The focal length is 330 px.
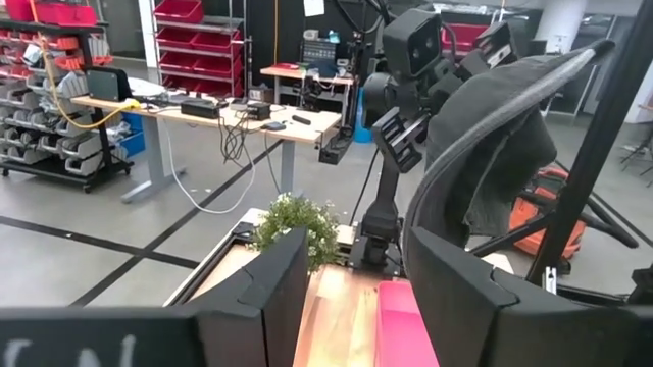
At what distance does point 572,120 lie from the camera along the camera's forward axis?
478.5 cm

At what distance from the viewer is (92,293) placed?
1828 millimetres

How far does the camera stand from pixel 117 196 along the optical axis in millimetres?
2860

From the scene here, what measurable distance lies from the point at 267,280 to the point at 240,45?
5.789 metres

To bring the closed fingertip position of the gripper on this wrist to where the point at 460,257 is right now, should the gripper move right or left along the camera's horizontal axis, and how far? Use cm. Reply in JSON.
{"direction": "right", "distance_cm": 2.2}

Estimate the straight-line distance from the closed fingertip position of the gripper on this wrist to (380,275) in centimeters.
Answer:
73.3

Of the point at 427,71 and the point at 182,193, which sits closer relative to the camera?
the point at 427,71

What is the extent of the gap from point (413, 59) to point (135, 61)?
6537 millimetres

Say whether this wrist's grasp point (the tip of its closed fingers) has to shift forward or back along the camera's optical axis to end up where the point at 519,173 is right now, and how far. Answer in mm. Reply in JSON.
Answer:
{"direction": "forward", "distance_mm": 144}

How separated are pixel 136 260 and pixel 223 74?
3.879m

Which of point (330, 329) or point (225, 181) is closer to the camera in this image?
point (330, 329)

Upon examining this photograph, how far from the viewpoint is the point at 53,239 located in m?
2.230

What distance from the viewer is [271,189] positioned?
125.20 inches

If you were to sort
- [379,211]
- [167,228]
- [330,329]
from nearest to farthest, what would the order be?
1. [330,329]
2. [379,211]
3. [167,228]

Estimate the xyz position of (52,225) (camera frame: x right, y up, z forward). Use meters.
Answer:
(-2.005, -0.281, 2.365)

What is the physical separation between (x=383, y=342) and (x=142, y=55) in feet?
21.078

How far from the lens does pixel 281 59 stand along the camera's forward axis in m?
5.337

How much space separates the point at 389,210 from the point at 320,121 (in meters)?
1.750

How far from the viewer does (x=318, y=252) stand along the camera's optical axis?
2.037ft

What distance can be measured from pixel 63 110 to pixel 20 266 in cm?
119.2

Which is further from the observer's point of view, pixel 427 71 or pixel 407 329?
pixel 407 329

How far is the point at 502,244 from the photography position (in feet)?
2.350

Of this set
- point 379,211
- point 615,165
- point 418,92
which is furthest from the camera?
point 615,165

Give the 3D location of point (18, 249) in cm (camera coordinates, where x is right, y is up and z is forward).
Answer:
(-199.3, -40.0, 209.9)

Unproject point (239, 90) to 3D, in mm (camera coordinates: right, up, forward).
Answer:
(-1467, 1580, 5372)

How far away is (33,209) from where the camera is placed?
253.3 centimetres

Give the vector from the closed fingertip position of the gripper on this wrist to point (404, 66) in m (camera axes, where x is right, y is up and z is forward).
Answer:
(0.064, 0.137, 0.213)
